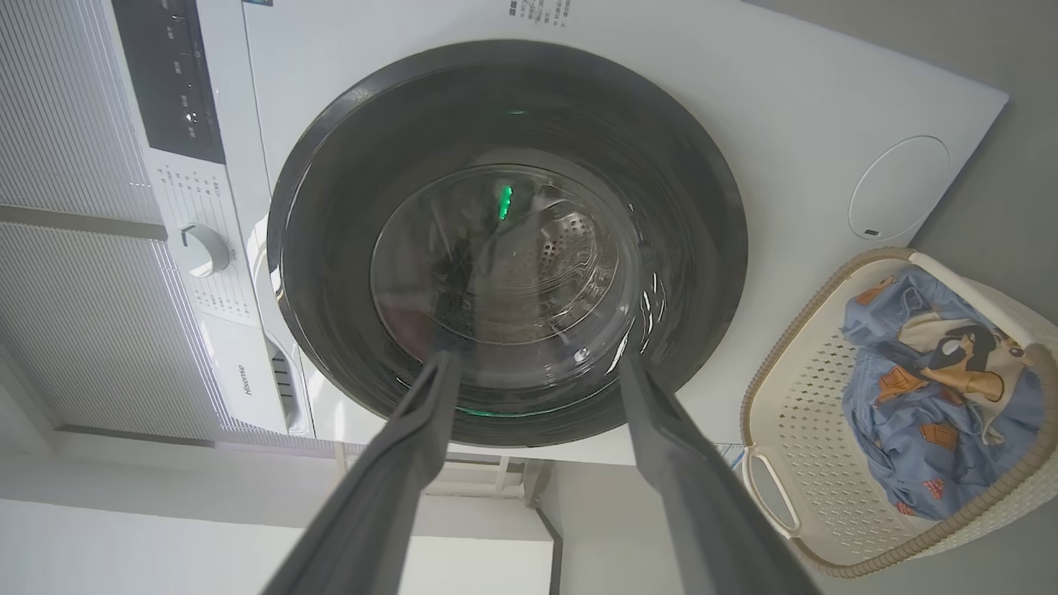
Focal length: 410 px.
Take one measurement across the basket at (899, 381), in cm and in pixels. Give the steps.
Actual size ≈ 25.2 cm
Endpoints: (899, 249), (899, 561)
Size in the image = 561 - 249 = 312 px
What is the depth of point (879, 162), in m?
0.378
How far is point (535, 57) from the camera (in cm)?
27.8
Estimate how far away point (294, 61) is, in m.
0.315
